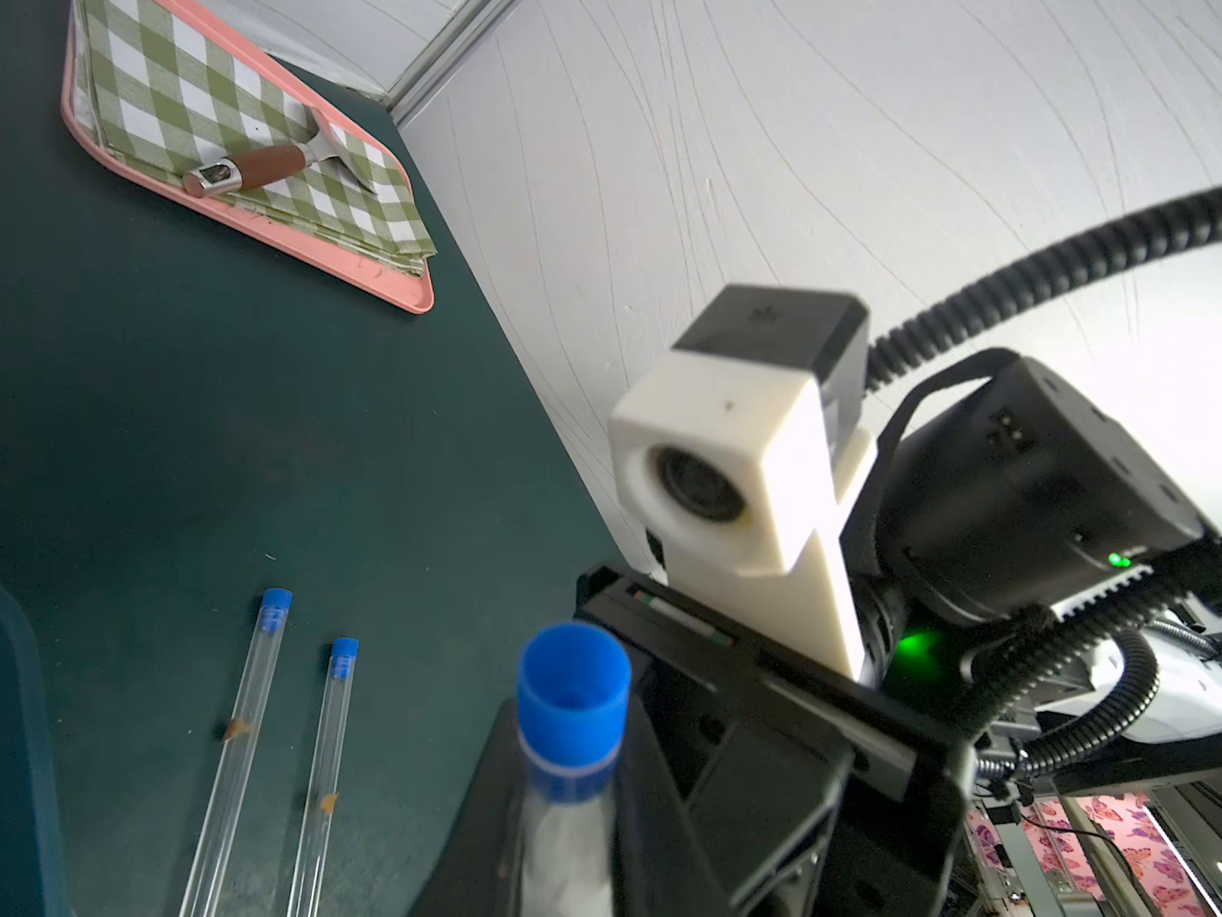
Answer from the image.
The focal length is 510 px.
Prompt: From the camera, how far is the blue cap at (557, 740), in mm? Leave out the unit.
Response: 65

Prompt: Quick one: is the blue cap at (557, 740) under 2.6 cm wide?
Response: yes

